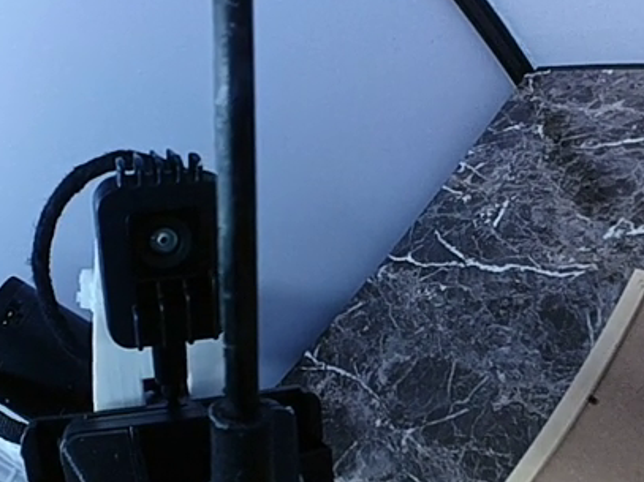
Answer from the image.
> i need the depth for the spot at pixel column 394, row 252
I'd say 27.1in.
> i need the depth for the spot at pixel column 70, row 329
I'd say 8.3in.
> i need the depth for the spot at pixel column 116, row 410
I'd say 6.3in.
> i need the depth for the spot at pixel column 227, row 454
I'd say 2.7in.
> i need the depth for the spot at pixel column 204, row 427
I'd say 6.0in.
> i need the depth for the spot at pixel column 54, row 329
I'd say 8.1in.
